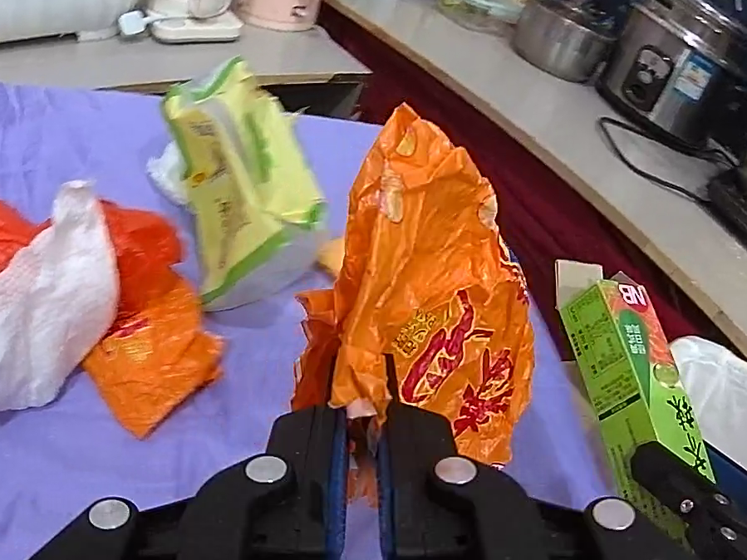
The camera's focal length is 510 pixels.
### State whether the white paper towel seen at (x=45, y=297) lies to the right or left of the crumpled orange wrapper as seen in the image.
left

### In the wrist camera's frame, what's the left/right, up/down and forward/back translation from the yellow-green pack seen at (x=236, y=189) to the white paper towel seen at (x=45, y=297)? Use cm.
8.7 centimetres to the left, 5.8 centimetres down, 6.5 centimetres back

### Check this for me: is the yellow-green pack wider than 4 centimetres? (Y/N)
Y

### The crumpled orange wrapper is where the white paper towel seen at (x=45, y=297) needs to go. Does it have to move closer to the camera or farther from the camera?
closer

